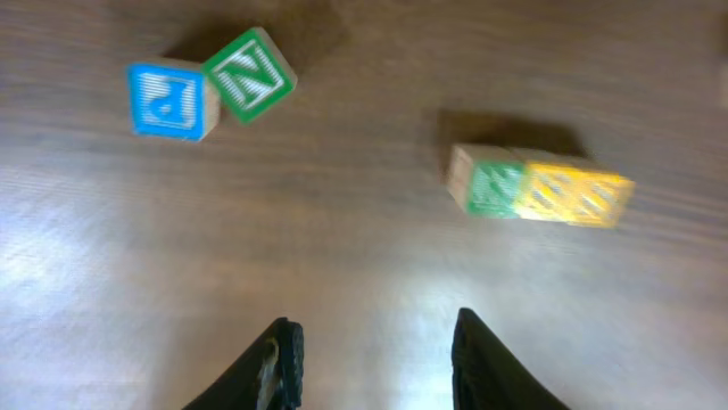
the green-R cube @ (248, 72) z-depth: 17 centimetres.
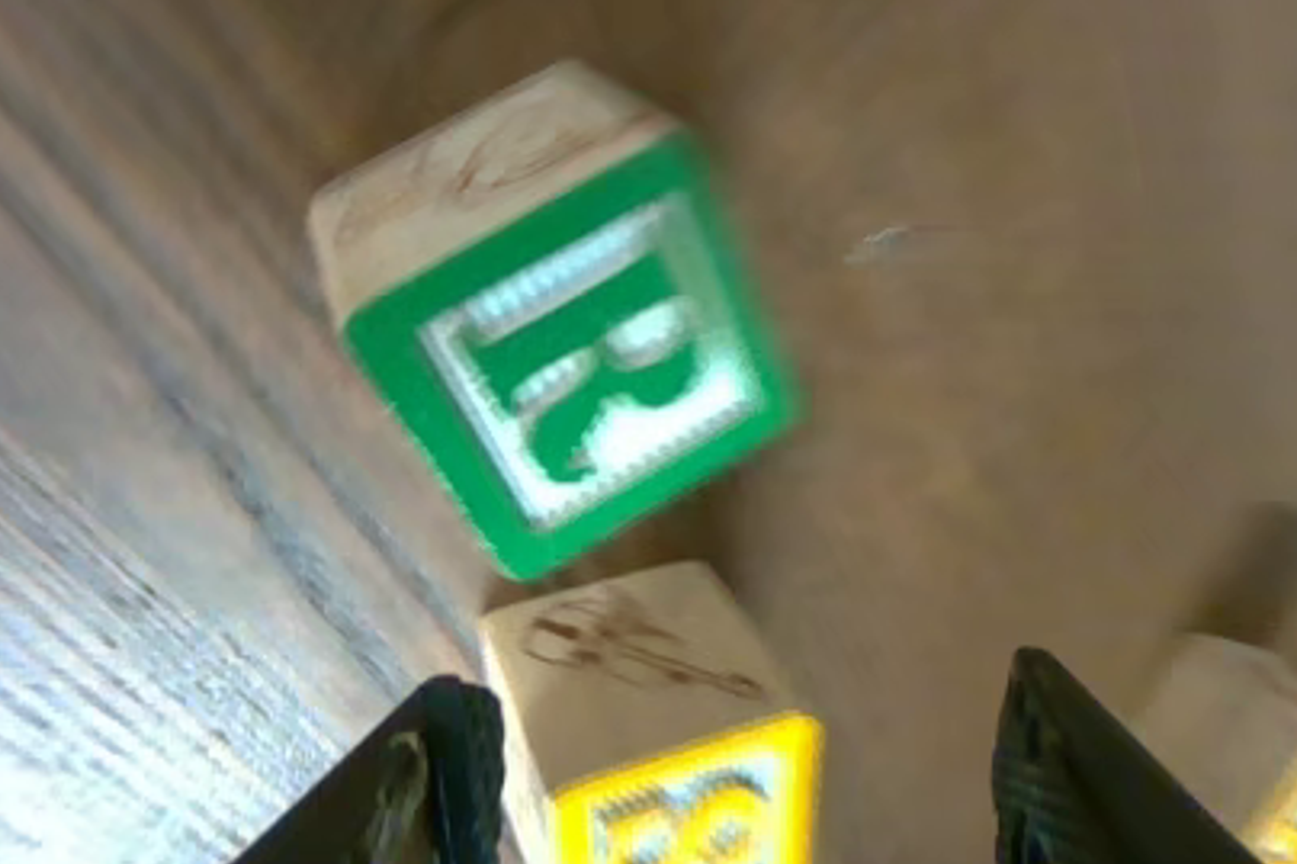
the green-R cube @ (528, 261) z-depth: 8 centimetres.
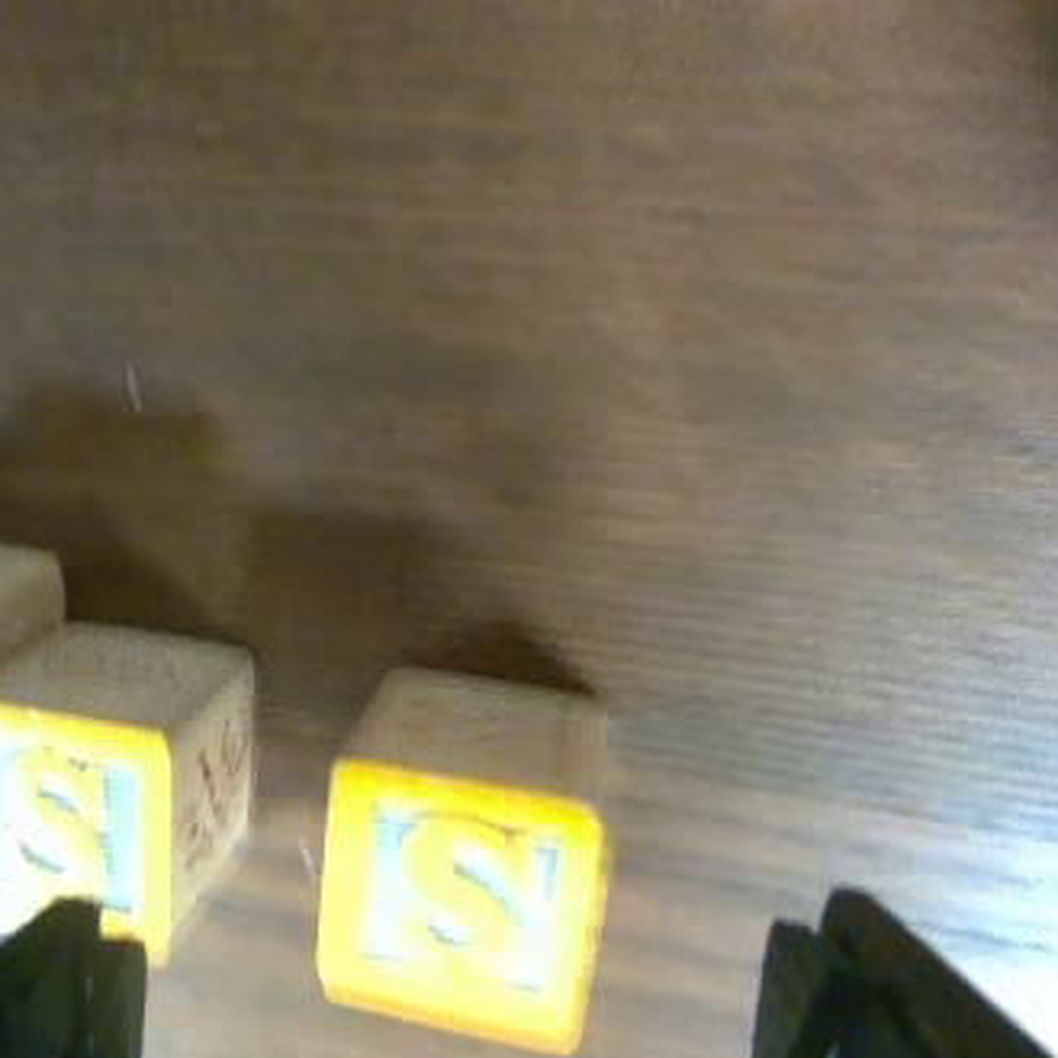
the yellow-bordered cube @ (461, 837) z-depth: 12 centimetres.
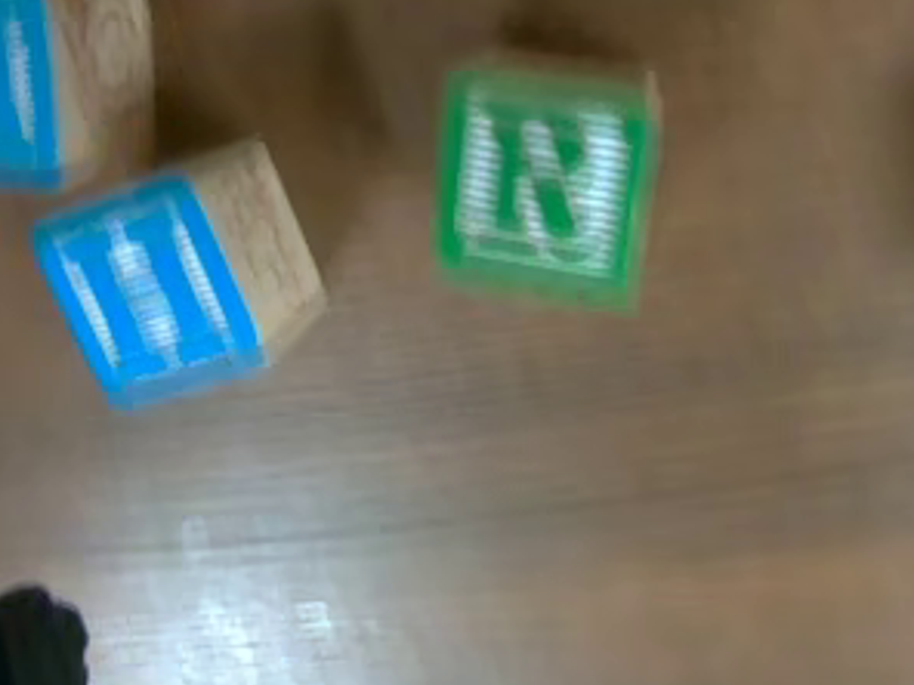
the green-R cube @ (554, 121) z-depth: 15 centimetres.
